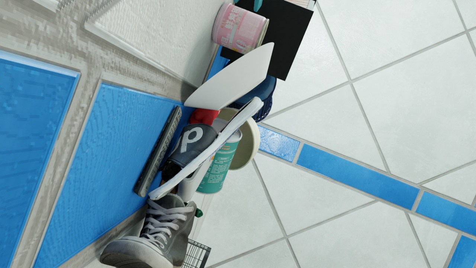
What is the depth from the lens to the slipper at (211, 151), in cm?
55.8
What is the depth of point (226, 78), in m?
0.534
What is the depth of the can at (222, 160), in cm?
76.6
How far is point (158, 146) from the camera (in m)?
0.477
